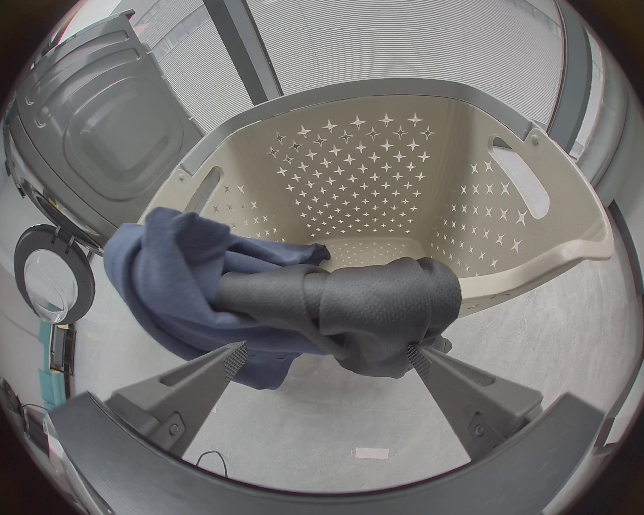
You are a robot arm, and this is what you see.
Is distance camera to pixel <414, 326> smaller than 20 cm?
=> yes
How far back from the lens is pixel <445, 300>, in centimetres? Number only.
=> 7.0
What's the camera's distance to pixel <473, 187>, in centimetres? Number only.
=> 18.5
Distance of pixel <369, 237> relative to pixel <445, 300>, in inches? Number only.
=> 15.6
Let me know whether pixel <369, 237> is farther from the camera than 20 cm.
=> yes
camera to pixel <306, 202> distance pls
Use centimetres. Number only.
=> 36.3
